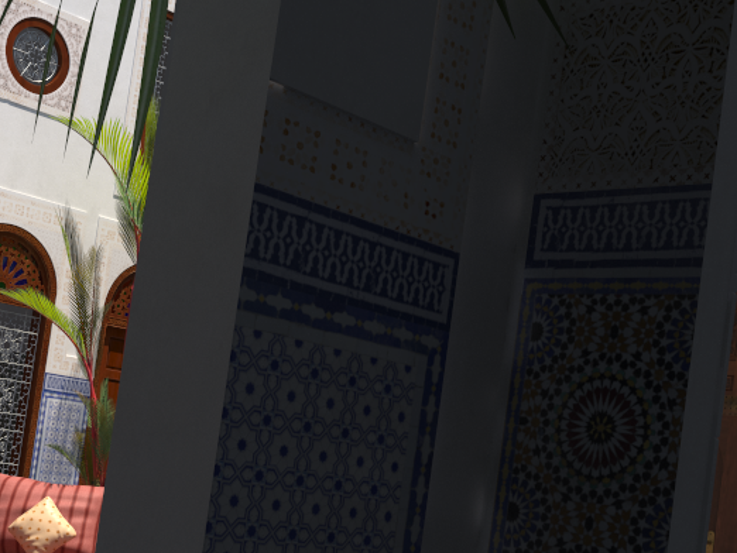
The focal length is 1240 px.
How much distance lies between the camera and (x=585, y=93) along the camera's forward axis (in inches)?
63.2

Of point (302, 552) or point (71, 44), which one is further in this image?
point (71, 44)

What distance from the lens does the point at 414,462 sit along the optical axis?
1.45m

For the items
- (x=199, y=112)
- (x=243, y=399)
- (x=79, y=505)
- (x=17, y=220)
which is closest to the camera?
(x=199, y=112)

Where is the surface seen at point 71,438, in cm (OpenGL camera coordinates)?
(-160, -87, -651)

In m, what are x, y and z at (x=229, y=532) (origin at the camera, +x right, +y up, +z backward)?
(-0.14, -0.26, -1.23)

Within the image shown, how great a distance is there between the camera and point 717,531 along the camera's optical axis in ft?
15.7

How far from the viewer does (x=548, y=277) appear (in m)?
1.58

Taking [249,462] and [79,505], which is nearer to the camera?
[249,462]

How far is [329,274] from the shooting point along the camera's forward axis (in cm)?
134

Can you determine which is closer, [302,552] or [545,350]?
[302,552]

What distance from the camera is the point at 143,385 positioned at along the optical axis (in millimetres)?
1107

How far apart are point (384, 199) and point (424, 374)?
0.21 meters

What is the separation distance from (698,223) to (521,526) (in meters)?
0.42

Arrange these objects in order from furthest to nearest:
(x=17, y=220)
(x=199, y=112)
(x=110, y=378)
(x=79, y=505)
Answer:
(x=110, y=378) > (x=17, y=220) > (x=79, y=505) > (x=199, y=112)

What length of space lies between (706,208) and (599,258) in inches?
5.6

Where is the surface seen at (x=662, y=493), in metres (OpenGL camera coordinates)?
(0.33, -0.25, -1.42)

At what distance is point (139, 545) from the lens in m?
1.07

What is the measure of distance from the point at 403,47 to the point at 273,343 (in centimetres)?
38

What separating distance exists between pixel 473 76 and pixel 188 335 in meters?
0.60

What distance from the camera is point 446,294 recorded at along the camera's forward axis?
149 cm

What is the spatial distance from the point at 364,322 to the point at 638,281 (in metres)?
0.34

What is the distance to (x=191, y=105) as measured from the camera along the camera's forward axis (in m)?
1.14
